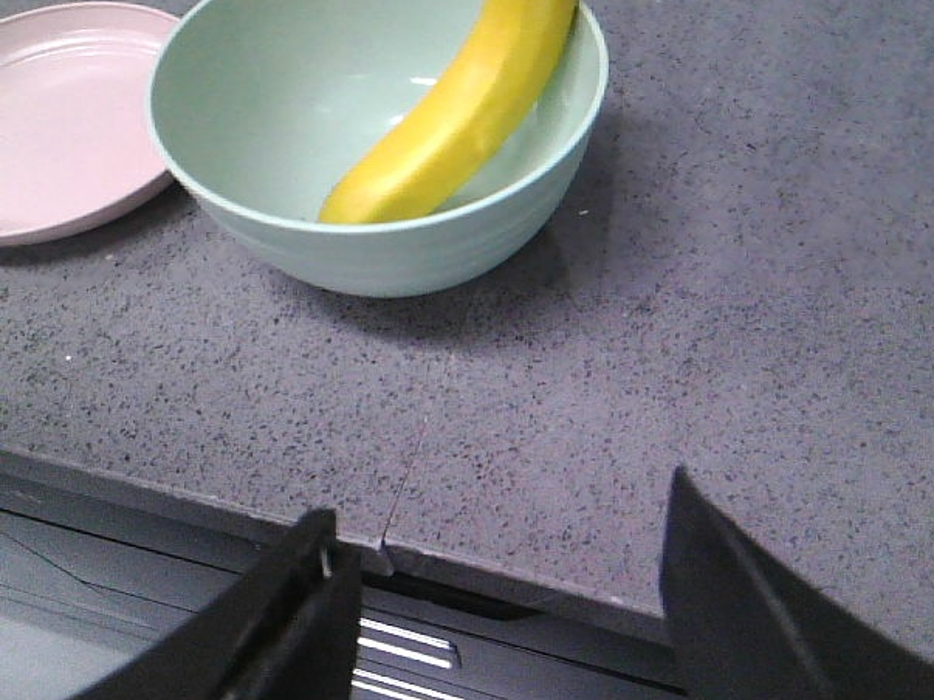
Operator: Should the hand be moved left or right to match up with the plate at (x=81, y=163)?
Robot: Left
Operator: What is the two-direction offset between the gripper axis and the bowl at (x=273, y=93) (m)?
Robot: 0.116 meters left, then 0.056 meters up
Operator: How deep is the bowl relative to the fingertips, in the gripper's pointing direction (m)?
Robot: About 0.312 meters
